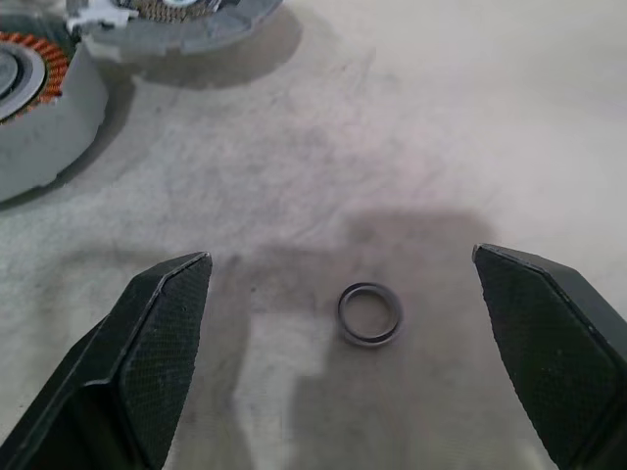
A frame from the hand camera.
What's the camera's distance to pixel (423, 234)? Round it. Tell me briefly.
0.14 meters or so.
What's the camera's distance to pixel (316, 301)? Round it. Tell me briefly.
0.12 meters or so.
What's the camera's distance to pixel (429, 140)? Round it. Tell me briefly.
0.16 meters or so.
